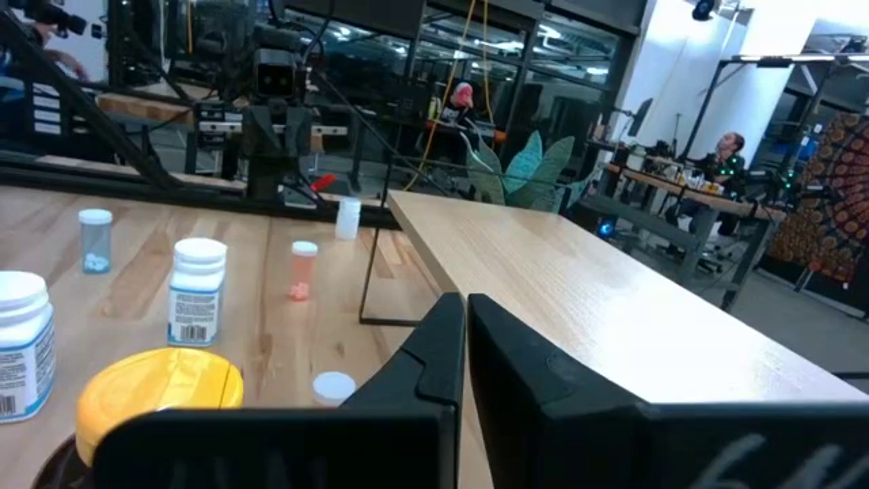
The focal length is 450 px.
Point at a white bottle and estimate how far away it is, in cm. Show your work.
Position in the image: (29, 361)
Opposite edges: (27, 273), (27, 417)
Apparent span = 417 - 273 = 144 px
Physical span ≈ 8.9 cm
Distance = focal length × physical span / apparent span = 450 × 8.9 / 144 = 27.8 cm
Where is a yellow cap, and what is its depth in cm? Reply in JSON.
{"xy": [160, 379], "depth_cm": 14.4}
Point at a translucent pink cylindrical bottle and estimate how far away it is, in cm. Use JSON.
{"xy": [303, 246], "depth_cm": 47.6}
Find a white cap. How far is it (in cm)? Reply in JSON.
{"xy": [91, 216], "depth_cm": 43.4}
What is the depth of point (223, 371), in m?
0.155
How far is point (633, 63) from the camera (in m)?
4.549
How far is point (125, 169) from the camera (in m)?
0.720
